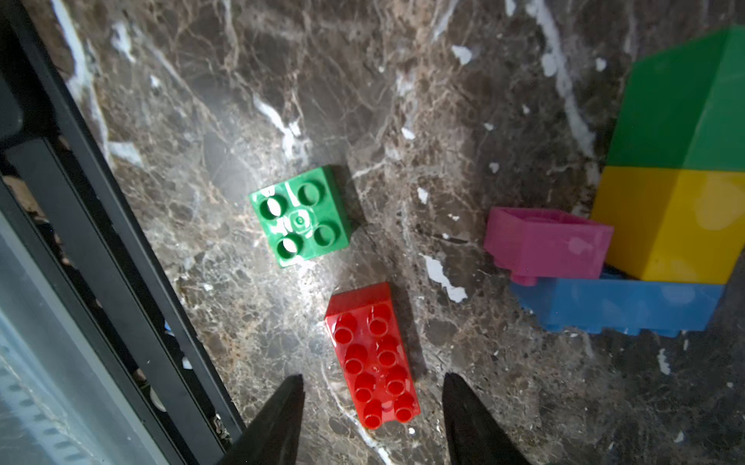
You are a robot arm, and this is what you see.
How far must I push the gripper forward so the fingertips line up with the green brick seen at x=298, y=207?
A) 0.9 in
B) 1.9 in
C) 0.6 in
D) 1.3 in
D

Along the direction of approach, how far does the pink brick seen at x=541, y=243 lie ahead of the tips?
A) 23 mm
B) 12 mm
A

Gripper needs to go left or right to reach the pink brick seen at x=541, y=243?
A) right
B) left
A

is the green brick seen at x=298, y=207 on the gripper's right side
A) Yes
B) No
B

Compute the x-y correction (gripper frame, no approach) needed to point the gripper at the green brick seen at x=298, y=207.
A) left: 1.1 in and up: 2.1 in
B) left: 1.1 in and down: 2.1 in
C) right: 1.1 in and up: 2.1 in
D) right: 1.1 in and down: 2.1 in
A

